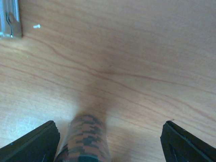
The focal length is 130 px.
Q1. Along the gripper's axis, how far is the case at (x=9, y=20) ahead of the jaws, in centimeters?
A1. 5.1 cm or so.

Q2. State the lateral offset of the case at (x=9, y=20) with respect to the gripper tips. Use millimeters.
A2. From here, 87 mm left.

